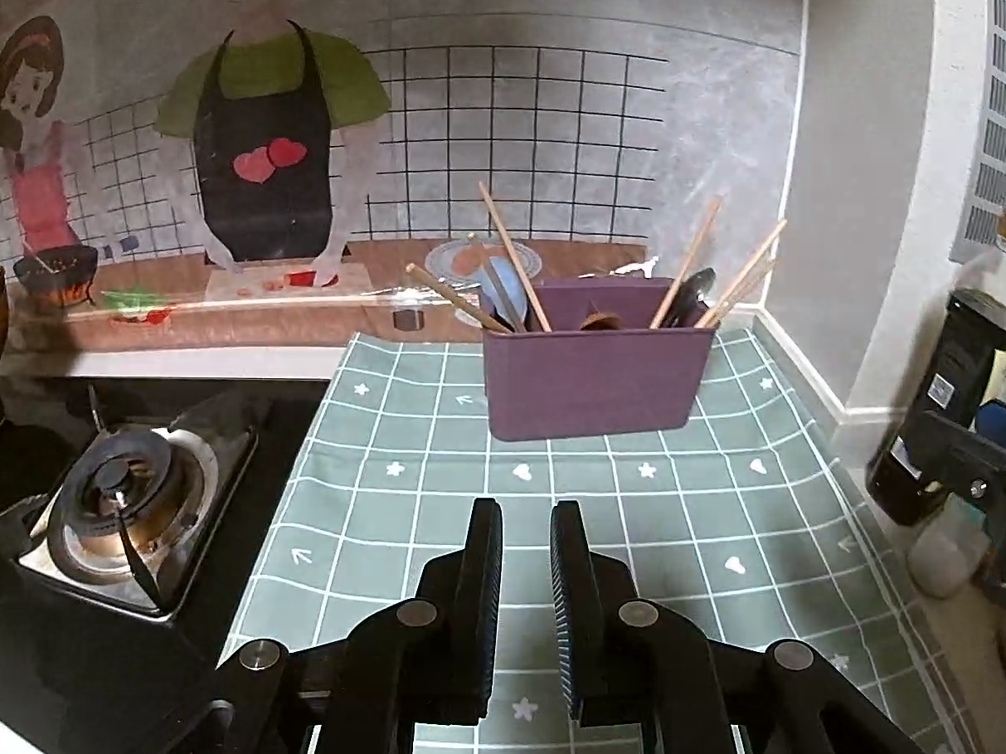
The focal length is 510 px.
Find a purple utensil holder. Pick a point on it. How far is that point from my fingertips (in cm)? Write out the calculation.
Where the fingertips would meet: at (520, 512), depth ≈ 13.1 cm
Purple utensil holder: at (562, 382), depth ≈ 39.7 cm
Ahead = object depth − fingertip depth = 39.7 − 13.1 = 26.6 cm
Right of the fingertips ≈ 3.2 cm
Down from the fingertips ≈ -3.2 cm
Distance = √(ahead² + right² + down²) = √(26.6² + 3.2² + (-3.2)²) = 27.0 cm
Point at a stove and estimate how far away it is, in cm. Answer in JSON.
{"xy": [208, 454], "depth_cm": 37.6}
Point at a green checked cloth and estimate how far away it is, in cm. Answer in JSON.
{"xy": [733, 521], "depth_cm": 35.3}
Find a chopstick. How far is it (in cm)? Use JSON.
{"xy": [535, 308], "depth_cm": 42.3}
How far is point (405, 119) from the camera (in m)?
0.43
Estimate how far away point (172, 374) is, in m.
0.49
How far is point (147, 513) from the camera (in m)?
0.29
